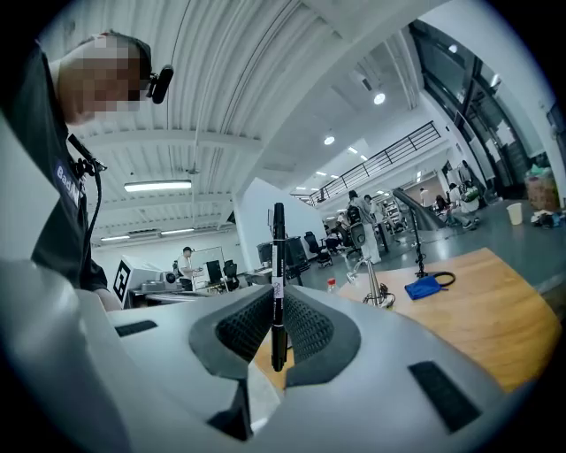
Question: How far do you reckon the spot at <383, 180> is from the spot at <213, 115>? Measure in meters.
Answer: 5.771 m

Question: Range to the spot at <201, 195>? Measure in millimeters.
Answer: 2991 mm

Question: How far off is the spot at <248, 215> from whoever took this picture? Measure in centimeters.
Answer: 338.7 cm

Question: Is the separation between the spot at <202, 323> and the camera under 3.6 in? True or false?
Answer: True

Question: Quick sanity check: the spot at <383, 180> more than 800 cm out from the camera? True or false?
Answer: False

